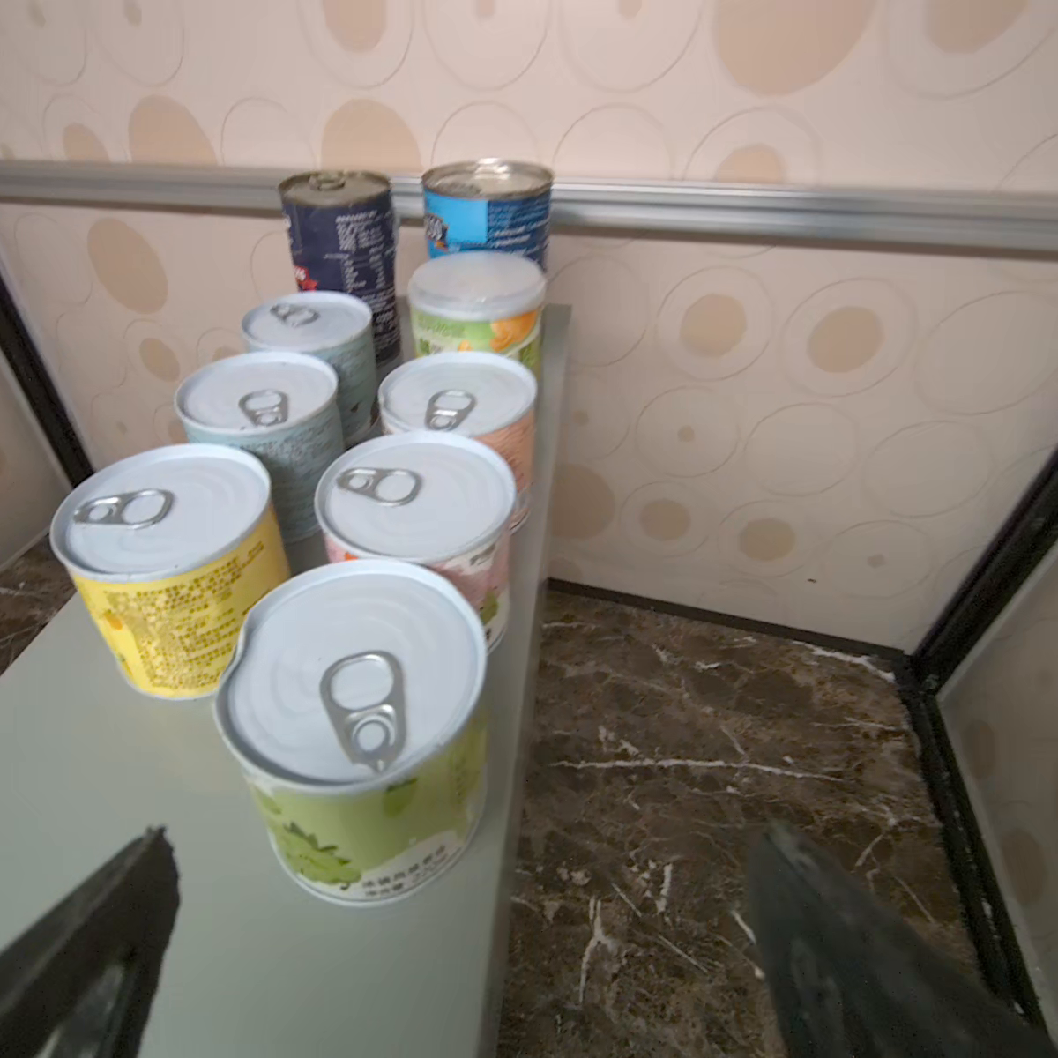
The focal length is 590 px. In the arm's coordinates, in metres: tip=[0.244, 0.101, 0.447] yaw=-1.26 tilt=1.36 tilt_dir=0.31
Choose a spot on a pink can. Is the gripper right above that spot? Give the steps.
Pink can: pixel (415, 501)
Going straight down, the gripper lands at: (470, 1031)
Offset right in the image ≈ -0.016 m
Offset up in the image ≈ 0.132 m
Image right, in the arm's axes = (cos(yaw), sin(yaw)) = (cos(-1.26), sin(-1.26)) = (0.306, -0.952)
Image up, in the arm's axes = (-sin(yaw), cos(yaw)) = (0.952, 0.306)
Move = offset right × image right + offset up × image up = -0.016 × (0.306, -0.952) + 0.132 × (0.952, 0.306) = (0.121, 0.056) m
Target = tip + move = (0.244, 0.101) + (0.121, 0.056) = (0.365, 0.157) m
Distance to move = √(0.121² + 0.056²) = 0.133 m
Lined up (within 0.02 m)? 0.133 ≥ 0.02, so no
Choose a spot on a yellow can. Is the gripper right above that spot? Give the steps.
Yellow can: pixel (162, 534)
Going straight down, the gripper lands at: (470, 1031)
Offset right in the image ≈ -0.103 m
Offset up in the image ≈ 0.117 m
Image right, in the arm's axes = (cos(yaw), sin(yaw)) = (cos(-1.26), sin(-1.26)) = (0.306, -0.952)
Image up, in the arm's axes = (-sin(yaw), cos(yaw)) = (0.952, 0.306)
Move = offset right × image right + offset up × image up = -0.103 × (0.306, -0.952) + 0.117 × (0.952, 0.306) = (0.080, 0.134) m
Target = tip + move = (0.244, 0.101) + (0.080, 0.134) = (0.324, 0.235) m
Distance to move = √(0.080² + 0.134²) = 0.156 m
Lined up (within 0.02 m)? 0.156 ≥ 0.02, so no
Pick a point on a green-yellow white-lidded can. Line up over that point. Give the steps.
Green-yellow white-lidded can: pixel (351, 718)
Going straight down, the gripper lands at: (470, 1031)
Offset right in the image ≈ -0.028 m
Offset up in the image ≈ 0.047 m
Image right, in the arm's axes = (cos(yaw), sin(yaw)) = (cos(-1.26), sin(-1.26)) = (0.306, -0.952)
Image up, in the arm's axes = (-sin(yaw), cos(yaw)) = (0.952, 0.306)
Move = offset right × image right + offset up × image up = -0.028 × (0.306, -0.952) + 0.047 × (0.952, 0.306) = (0.036, 0.041) m
Target = tip + move = (0.244, 0.101) + (0.036, 0.041) = (0.280, 0.142) m
Distance to move = √(0.036² + 0.041²) = 0.055 m
Already lined up (within 0.02 m)? 0.055 ≥ 0.02, so no
